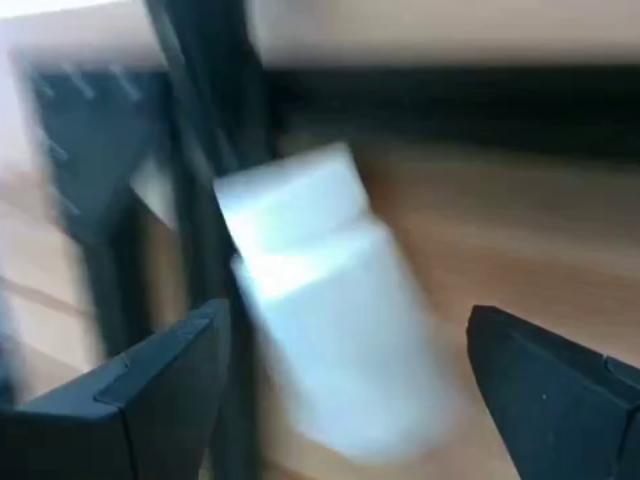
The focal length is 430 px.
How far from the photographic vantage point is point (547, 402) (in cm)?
7.6

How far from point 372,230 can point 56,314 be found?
0.209m

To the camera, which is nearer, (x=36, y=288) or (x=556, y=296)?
(x=556, y=296)

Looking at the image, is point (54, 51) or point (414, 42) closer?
point (414, 42)

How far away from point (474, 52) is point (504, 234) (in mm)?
46

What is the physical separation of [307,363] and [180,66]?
0.089m

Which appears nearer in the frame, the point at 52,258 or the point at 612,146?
the point at 612,146

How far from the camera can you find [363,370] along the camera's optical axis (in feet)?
0.393

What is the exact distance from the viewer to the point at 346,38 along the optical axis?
11.6 centimetres

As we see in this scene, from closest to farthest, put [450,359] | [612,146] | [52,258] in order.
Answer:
1. [612,146]
2. [450,359]
3. [52,258]

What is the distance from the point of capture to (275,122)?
0.134 m

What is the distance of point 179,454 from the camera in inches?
2.96

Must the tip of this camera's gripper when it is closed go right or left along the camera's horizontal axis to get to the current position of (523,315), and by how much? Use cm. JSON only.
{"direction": "right", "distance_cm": 4.8}

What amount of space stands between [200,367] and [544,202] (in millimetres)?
89

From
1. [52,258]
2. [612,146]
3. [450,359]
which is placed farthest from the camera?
[52,258]

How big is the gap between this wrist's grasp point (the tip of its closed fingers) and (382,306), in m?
0.012

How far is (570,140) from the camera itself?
100 mm

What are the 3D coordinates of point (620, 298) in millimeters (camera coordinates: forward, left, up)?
(105, -73, -14)

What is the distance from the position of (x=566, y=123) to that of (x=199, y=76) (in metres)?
0.094

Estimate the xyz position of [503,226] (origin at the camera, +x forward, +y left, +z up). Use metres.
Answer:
(0.113, -0.047, 0.004)

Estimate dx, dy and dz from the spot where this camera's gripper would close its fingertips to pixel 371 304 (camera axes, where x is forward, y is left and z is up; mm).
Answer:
(7, -6, 3)

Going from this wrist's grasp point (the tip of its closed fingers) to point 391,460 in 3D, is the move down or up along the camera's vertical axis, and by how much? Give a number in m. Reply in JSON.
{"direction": "down", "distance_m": 0.059}

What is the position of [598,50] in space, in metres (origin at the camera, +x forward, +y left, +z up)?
(0.092, -0.059, 0.040)

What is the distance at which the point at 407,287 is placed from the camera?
4.81 inches

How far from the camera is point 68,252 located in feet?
0.702

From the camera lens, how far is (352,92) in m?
0.120

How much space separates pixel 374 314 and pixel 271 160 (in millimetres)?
56
